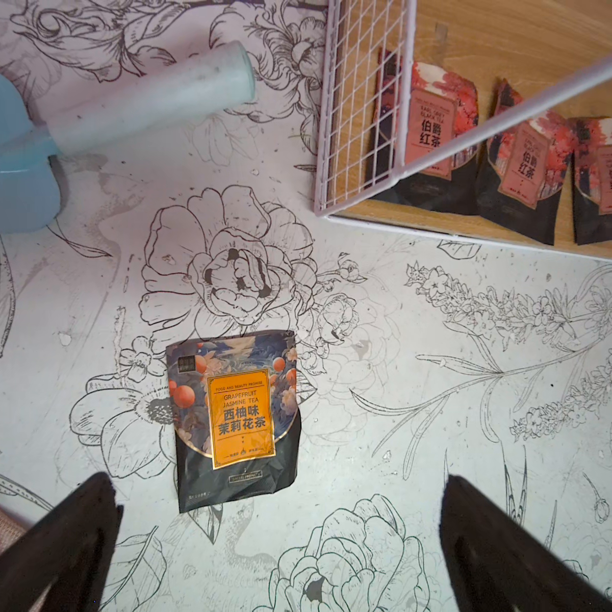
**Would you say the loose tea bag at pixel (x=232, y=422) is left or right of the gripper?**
Left

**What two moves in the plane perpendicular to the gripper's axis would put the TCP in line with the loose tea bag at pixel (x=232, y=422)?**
Left 2.8 cm / down 6.1 cm

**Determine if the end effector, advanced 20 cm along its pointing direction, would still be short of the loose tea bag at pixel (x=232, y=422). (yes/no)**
No

